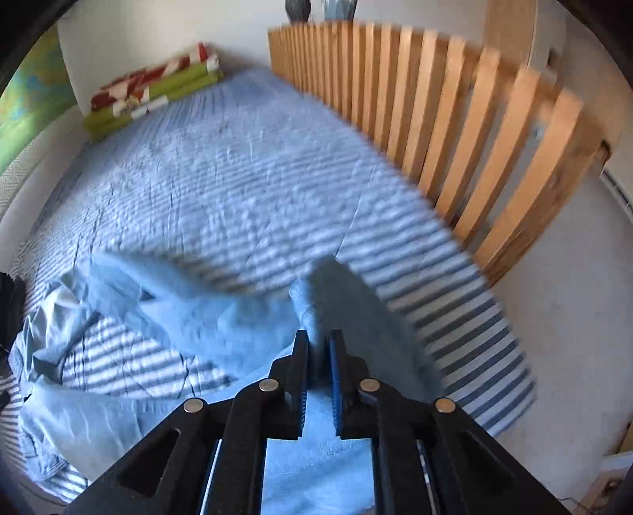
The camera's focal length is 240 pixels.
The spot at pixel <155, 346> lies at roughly 22 cm from the camera.
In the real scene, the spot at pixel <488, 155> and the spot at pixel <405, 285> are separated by 21 cm, point to point.
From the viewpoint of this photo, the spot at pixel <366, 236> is 30 cm away.
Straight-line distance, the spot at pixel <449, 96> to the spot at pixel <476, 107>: 6 cm.
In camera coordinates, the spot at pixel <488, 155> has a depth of 23 cm.
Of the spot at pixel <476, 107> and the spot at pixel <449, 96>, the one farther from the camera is the spot at pixel <449, 96>.
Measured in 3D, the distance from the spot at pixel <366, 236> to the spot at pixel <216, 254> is 19 cm.
